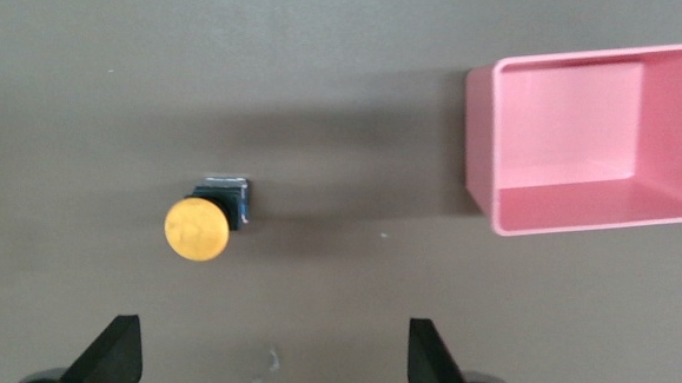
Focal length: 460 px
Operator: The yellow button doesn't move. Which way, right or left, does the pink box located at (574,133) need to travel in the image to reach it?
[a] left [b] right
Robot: a
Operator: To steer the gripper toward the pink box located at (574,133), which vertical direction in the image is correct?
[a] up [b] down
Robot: a
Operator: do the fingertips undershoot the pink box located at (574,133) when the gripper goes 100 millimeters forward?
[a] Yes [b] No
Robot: a
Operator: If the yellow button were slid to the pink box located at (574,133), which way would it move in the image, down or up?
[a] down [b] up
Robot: b
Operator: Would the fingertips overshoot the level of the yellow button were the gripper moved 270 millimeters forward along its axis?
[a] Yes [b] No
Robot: a
